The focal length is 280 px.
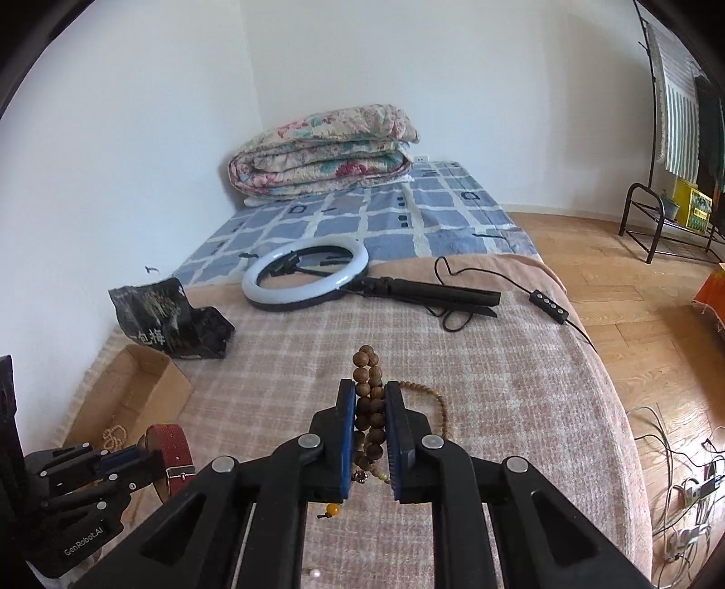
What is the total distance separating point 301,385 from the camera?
330 mm

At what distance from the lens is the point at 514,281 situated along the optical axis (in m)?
0.418

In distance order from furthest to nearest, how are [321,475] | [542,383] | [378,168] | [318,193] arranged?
[318,193]
[378,168]
[542,383]
[321,475]

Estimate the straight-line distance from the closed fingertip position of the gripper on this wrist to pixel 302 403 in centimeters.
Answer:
20.6

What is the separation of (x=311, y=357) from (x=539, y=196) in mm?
1666

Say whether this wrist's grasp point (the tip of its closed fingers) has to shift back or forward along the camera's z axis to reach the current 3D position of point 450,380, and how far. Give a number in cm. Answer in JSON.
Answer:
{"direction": "forward", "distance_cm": 17.5}

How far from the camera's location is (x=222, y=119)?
876 millimetres

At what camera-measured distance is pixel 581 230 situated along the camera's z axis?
3.947 feet

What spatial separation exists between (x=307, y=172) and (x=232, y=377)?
2.854ft

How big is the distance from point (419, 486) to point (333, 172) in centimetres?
106.8

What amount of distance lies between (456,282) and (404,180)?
2.382 ft

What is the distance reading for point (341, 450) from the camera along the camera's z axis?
7.6 centimetres

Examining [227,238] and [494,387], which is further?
[227,238]

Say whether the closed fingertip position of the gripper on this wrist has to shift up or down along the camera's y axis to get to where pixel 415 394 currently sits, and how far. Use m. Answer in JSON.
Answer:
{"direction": "down", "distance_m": 0.052}

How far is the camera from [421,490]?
6.5cm

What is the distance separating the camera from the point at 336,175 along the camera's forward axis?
957 mm

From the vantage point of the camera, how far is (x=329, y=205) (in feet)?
2.878

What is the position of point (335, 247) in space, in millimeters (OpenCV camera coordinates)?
(-64, -146, 590)

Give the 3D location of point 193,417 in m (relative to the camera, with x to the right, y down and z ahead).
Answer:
(-0.229, 0.137, 0.305)

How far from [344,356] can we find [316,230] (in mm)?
476

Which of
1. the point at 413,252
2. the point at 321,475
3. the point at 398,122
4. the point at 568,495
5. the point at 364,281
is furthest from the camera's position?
the point at 398,122

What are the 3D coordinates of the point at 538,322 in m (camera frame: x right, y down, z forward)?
(0.250, 0.012, 0.344)

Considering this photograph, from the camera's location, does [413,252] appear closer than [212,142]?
Yes

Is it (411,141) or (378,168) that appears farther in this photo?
(378,168)

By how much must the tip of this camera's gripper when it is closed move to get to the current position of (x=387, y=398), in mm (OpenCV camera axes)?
(8, -2, -20)

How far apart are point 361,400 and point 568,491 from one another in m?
0.246

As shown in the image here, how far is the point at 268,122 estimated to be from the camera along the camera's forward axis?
1.195 m
